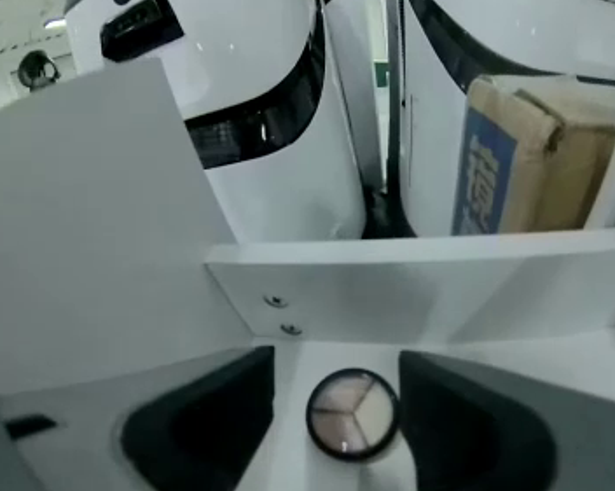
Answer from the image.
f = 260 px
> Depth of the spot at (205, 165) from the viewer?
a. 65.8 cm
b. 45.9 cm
b. 45.9 cm
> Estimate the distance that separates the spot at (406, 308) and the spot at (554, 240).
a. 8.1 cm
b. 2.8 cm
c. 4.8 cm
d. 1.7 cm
a. 8.1 cm
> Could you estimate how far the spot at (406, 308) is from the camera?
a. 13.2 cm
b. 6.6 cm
a. 13.2 cm
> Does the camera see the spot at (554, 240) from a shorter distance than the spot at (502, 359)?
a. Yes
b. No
a. Yes
